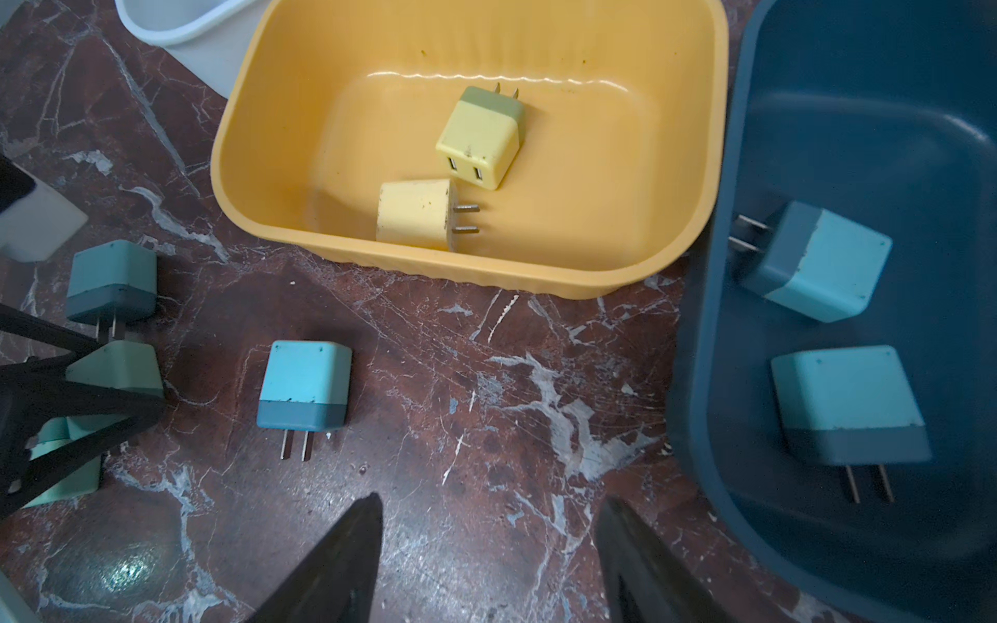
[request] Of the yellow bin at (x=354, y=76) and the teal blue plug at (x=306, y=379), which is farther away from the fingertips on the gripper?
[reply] yellow bin
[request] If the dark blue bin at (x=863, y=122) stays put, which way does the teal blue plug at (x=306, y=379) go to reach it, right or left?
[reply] right
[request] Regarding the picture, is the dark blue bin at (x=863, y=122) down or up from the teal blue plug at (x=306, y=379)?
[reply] up
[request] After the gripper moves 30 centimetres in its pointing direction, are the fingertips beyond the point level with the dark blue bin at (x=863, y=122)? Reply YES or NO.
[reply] YES
